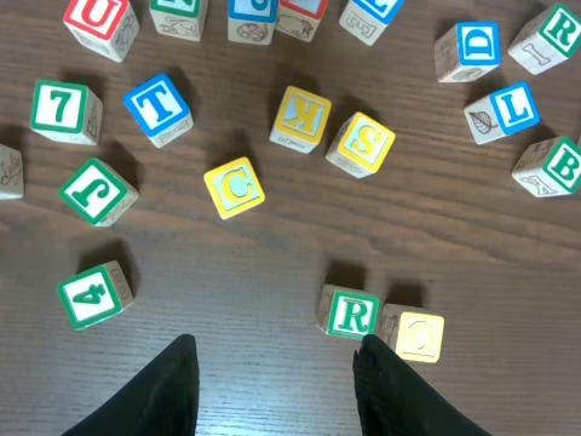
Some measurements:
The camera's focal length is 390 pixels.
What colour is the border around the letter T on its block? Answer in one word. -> Blue
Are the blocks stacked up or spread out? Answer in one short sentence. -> The blocks are spread out across the wooden surface.
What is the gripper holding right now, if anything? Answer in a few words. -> Nothing, it's empty
The yellow-faced cube at pixel (416, 336) within 25 centimetres of the fingers' ends? -> yes
